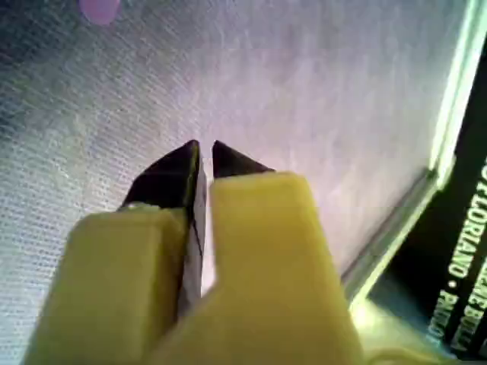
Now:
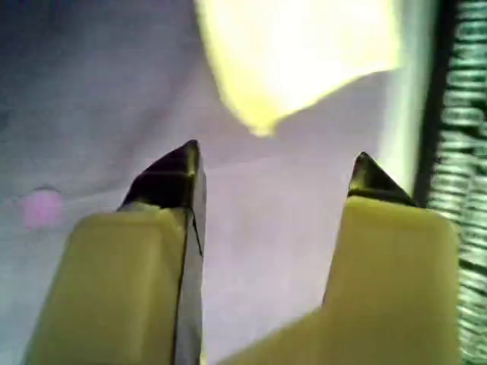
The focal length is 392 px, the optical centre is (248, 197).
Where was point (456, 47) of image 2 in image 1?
out of view
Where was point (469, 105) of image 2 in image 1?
out of view
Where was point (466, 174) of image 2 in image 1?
out of view
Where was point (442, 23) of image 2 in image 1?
out of view
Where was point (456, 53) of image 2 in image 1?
out of view
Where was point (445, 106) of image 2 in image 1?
out of view
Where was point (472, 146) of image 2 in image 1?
out of view
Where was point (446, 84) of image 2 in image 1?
out of view
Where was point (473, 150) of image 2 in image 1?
out of view
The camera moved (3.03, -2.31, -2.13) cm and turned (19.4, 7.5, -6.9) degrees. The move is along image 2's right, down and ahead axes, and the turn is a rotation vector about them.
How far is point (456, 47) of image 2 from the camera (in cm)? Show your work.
Match in image 1: out of view, so can't triangulate
Depth by eye: about 47.5 cm
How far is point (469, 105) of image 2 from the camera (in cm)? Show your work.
Match in image 1: out of view, so can't triangulate
Depth by eye: about 47.8 cm
